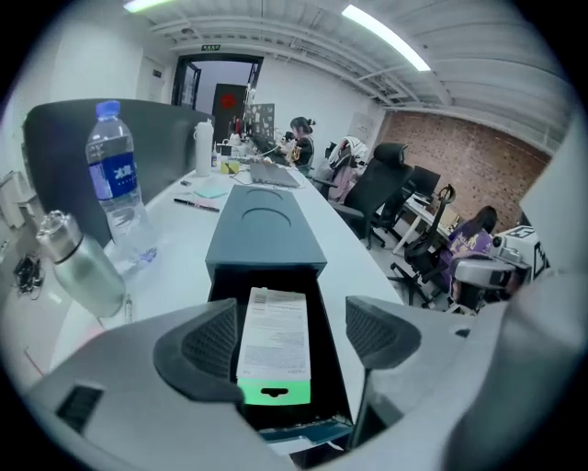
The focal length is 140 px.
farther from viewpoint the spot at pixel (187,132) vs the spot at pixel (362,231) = spot at pixel (362,231)
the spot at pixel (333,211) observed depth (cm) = 50.9
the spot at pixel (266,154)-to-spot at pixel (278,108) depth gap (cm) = 146.6
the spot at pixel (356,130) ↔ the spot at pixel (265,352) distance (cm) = 436.1
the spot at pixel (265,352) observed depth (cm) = 11.8
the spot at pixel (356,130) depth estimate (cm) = 292.2
